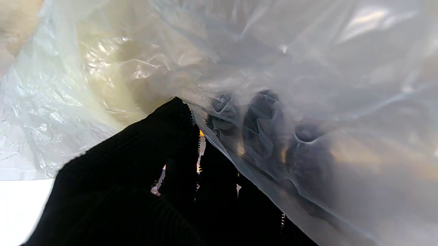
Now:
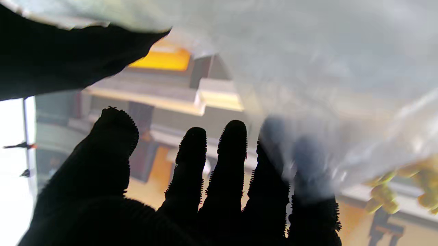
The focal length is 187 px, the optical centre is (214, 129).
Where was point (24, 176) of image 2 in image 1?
out of view
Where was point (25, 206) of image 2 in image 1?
out of view
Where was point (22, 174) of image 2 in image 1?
out of view
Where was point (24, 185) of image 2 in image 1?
out of view
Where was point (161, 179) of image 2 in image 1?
out of view
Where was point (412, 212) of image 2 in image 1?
out of view
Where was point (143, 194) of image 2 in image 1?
out of view
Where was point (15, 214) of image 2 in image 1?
out of view
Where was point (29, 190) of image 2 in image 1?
out of view
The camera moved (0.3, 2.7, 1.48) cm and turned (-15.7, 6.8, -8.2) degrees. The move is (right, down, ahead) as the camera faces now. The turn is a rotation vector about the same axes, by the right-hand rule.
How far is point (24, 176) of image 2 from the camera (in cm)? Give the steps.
In image 1: out of view, so can't triangulate
Estimated depth ~ 91.2 cm
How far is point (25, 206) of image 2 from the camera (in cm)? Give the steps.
In image 1: out of view, so can't triangulate
Estimated depth ~ 94.3 cm
